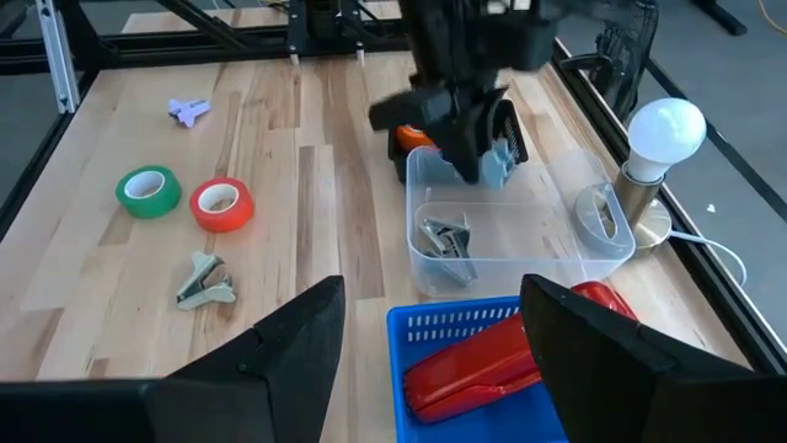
Input: Bucketing x into two bins where bin 0 is the right half, which does the part of the tub at (517,227) fall in, column 0 or column 1?
(A) column 0
(B) column 1
Output: A
Input: To set a cup down as far from the tub at (517,227) as possible, which side of the image should it go on, right or left?
(A) right
(B) left
Output: B
